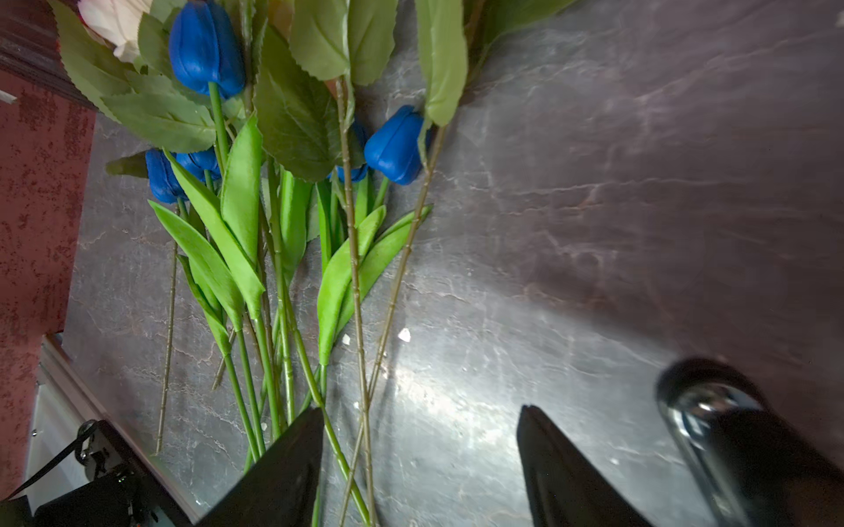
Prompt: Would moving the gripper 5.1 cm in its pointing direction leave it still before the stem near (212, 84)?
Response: yep

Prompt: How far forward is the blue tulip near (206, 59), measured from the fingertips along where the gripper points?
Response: 11.0 cm

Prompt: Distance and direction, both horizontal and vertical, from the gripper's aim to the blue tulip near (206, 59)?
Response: left by 10.7 cm; up by 10.5 cm

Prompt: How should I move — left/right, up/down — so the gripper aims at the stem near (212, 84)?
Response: left by 10.9 cm; up by 9.4 cm

